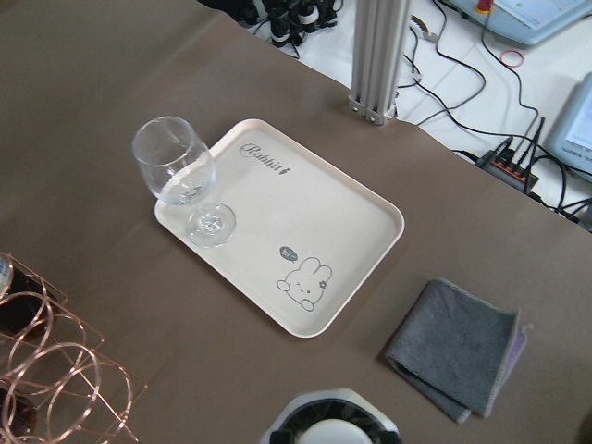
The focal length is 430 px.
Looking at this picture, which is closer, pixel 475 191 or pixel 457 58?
pixel 475 191

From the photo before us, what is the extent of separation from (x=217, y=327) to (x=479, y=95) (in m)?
0.630

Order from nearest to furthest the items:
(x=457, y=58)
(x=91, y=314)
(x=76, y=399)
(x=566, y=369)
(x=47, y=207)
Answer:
(x=566, y=369) → (x=76, y=399) → (x=91, y=314) → (x=47, y=207) → (x=457, y=58)

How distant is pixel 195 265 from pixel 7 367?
0.261 meters

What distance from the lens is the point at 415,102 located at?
807 mm

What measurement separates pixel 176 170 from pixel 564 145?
631mm

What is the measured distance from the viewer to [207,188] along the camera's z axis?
0.472 meters

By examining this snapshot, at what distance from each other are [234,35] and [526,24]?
22.18 inches

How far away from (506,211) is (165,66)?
0.607 metres

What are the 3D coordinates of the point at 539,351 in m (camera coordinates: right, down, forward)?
(0.285, 0.154, 0.501)

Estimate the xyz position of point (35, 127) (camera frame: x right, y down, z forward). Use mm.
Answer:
(-442, -158, 721)

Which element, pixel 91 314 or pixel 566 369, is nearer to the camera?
pixel 566 369

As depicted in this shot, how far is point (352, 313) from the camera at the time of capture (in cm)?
53.8

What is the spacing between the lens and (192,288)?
57.1cm

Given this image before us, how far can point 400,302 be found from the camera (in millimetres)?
539

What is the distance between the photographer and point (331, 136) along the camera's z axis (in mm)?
660

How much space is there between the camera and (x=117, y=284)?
58.3 cm

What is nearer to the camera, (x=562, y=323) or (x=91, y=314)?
(x=562, y=323)

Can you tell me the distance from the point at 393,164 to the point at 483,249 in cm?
17.2

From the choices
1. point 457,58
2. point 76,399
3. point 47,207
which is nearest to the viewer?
point 76,399

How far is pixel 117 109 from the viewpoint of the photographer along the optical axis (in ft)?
2.372

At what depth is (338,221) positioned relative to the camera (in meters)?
0.595

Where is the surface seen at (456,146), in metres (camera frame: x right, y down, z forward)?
(0.281, -0.130, 0.754)
